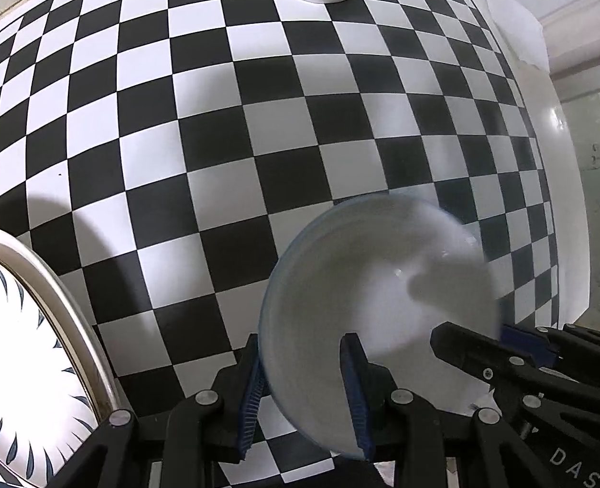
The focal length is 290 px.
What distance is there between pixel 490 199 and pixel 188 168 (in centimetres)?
24.8

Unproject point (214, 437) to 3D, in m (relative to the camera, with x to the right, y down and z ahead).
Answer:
(-0.022, 0.049, 0.061)

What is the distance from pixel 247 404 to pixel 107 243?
0.143m

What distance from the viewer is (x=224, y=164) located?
17.4 cm

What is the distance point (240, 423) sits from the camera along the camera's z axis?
0.067 m

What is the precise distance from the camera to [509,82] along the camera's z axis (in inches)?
9.50

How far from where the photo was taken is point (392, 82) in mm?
202

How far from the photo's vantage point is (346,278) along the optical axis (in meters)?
0.140

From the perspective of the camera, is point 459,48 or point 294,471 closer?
point 294,471

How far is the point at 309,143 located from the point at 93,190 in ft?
0.482

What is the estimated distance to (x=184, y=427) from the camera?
5.9 centimetres

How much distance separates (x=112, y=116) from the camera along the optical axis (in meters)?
0.156

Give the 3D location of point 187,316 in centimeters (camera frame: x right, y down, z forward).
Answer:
(-7.0, 4.4, 16.8)

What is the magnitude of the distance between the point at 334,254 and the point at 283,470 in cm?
17.8

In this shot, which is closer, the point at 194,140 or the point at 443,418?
the point at 443,418

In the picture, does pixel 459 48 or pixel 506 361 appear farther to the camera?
pixel 459 48

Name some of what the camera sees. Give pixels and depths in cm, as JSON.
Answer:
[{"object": "blue-rimmed white bowl", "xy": [376, 303], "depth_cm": 14.7}, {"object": "checkered cloth", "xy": [280, 139], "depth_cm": 18.2}]

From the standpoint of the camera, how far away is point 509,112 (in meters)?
0.237
